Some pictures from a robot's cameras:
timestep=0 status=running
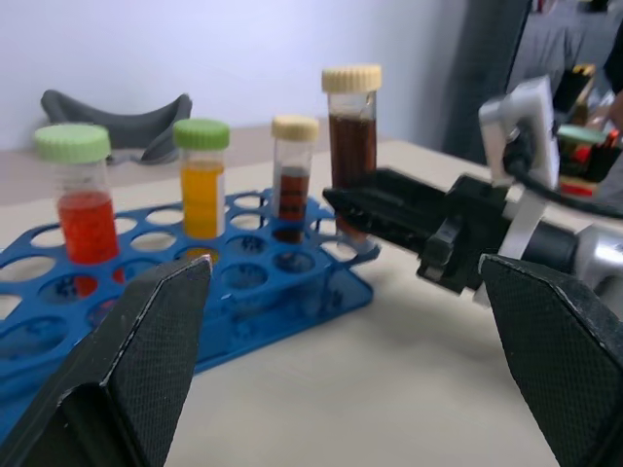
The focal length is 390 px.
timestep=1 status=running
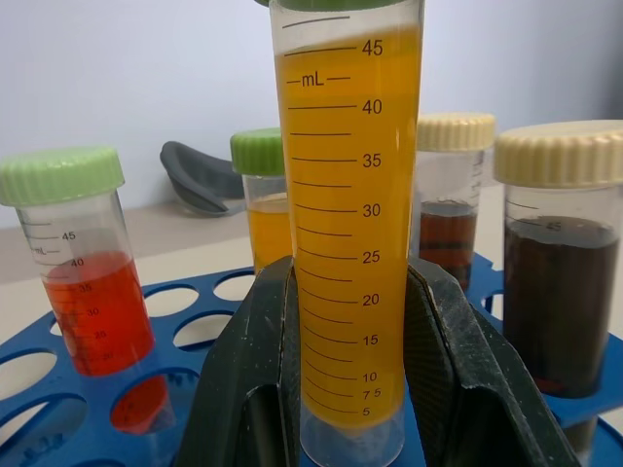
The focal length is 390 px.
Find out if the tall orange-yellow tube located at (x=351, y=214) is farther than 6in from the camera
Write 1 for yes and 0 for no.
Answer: 0
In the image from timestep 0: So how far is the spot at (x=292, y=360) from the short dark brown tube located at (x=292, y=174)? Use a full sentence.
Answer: The distance separating the spot at (x=292, y=360) and the short dark brown tube located at (x=292, y=174) is roughly 5.2in.
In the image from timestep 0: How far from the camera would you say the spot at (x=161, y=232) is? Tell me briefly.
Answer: The spot at (x=161, y=232) is at a depth of 10.8in.
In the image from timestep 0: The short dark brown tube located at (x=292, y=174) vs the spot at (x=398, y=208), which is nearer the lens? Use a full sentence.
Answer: Looking at the short dark brown tube located at (x=292, y=174) and the spot at (x=398, y=208), the camera sits closer to the spot at (x=398, y=208).
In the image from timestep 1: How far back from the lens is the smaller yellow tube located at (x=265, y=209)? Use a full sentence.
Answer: Seen from the camera, the smaller yellow tube located at (x=265, y=209) lies at a depth of 5.8in.
